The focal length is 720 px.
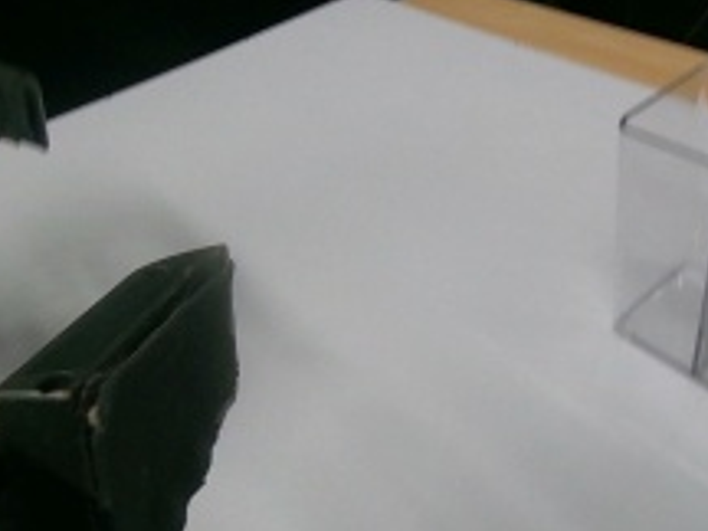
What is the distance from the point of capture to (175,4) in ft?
3.993

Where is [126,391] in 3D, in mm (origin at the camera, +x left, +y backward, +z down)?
(20, -68, 11)

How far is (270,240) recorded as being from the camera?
0.395m

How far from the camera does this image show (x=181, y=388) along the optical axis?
0.078 m

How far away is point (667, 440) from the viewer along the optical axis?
0.253 m

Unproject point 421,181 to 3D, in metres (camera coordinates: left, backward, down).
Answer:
(-0.040, -0.411, -0.048)

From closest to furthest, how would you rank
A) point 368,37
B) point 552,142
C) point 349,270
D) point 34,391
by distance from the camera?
point 34,391 → point 349,270 → point 552,142 → point 368,37

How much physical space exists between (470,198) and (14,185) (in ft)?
1.000

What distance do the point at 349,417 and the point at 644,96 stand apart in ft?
0.951

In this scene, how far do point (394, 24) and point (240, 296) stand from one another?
0.322 metres

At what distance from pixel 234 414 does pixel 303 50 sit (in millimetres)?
358

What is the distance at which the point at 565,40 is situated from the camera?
0.555 metres

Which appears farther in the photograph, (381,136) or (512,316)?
(381,136)

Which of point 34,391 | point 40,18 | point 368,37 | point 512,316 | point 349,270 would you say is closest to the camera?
point 34,391

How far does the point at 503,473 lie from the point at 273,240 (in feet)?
0.621

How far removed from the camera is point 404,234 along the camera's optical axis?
1.237 feet

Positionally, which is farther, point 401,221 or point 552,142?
point 552,142

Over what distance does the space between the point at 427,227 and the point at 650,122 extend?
0.499ft

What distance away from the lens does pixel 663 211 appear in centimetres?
23.8

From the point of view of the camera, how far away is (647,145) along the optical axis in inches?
9.00

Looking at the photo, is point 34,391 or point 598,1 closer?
point 34,391

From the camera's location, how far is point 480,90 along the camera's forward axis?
478 millimetres

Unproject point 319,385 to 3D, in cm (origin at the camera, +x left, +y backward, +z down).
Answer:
(1.4, -31.0, 5.1)
